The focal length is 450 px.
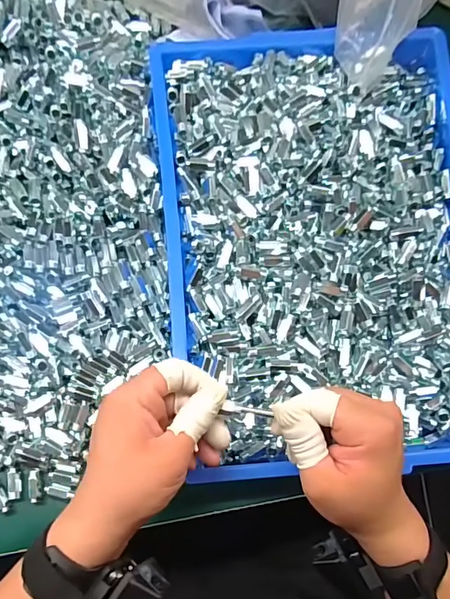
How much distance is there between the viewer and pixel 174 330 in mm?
385

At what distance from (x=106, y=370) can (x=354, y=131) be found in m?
0.325

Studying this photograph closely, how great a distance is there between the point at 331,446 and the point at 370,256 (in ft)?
0.648

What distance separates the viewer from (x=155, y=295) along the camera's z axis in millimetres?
440

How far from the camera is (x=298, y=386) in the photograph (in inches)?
15.01

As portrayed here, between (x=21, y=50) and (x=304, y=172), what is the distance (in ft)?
1.026

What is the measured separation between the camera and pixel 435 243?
1.447 ft

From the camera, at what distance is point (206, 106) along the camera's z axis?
48.5cm

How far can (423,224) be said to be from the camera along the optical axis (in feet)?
1.459

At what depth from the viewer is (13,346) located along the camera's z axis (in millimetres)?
391

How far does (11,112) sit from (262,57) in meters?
0.257

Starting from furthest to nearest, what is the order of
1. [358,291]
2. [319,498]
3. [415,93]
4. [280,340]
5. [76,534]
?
1. [415,93]
2. [358,291]
3. [280,340]
4. [319,498]
5. [76,534]

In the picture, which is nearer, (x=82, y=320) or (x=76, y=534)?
(x=76, y=534)

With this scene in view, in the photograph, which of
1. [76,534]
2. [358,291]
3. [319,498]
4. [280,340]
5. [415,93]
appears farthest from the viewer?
[415,93]

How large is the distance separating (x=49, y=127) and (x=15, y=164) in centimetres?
4.9

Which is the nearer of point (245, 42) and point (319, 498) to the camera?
point (319, 498)

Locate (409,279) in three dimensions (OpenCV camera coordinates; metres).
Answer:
(0.168, -0.011, 0.433)

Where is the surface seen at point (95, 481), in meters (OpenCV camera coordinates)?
(-0.081, 0.116, 0.263)

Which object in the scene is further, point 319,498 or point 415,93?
point 415,93

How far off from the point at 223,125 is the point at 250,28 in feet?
0.436

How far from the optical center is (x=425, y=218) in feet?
1.468

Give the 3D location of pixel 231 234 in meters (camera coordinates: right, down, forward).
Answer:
(0.006, -0.051, 0.433)

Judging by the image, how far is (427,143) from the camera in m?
0.484
